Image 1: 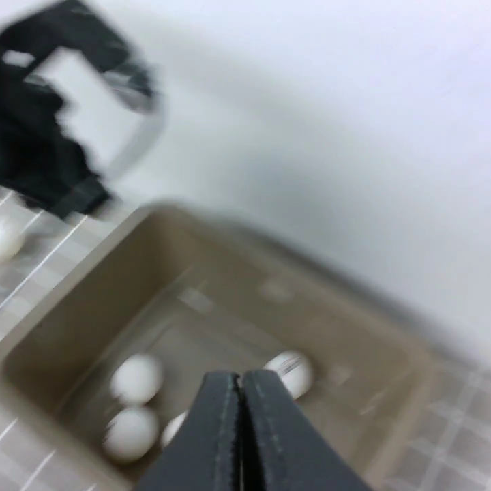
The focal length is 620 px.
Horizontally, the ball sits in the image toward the left.
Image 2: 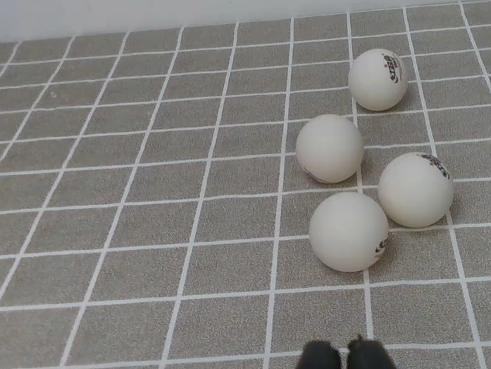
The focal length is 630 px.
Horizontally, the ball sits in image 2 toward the right.
